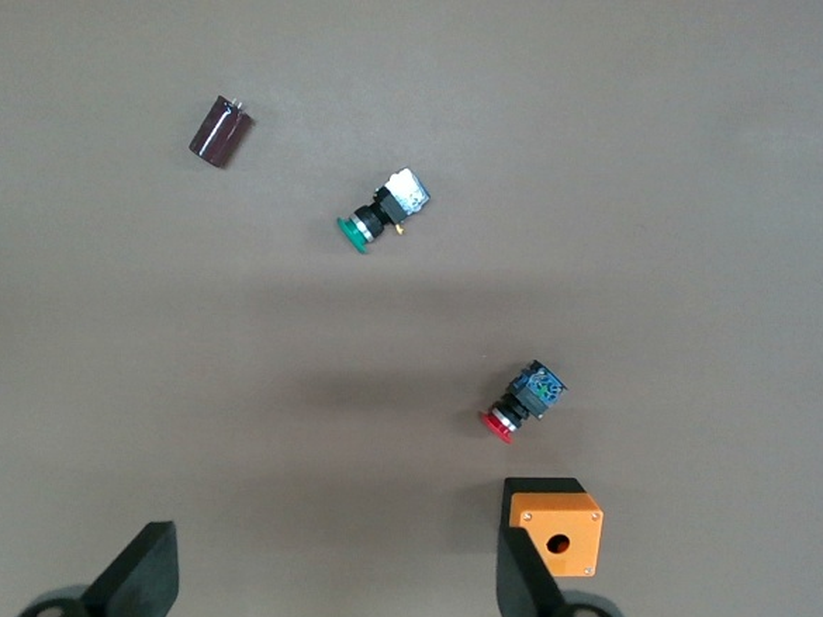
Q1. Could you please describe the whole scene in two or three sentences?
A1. Several small parts lie spread out on a plain grey surface, seen from above: a dark brown cylinder with metal terminals, a switch with a green cap and a switch with a red cap. An orange box with a round hole sits near the bottom, beside one of two dark gripper fingers.

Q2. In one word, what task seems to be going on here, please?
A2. Grasping

Q3. Robot, is the green-capped switch located at x=380, y=215 under 0.2 m from your finger tips?
A3. no

Q4. How far are the pincers' tips from the red-capped switch located at x=522, y=399? I need it in meters. Answer in a sentence.
A4. The red-capped switch located at x=522, y=399 is 0.372 m away.

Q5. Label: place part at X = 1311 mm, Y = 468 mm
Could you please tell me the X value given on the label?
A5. 1311 mm

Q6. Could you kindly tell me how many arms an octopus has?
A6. An octopus has eight arms.

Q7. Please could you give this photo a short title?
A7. Electrical parts beneath a robot gripper

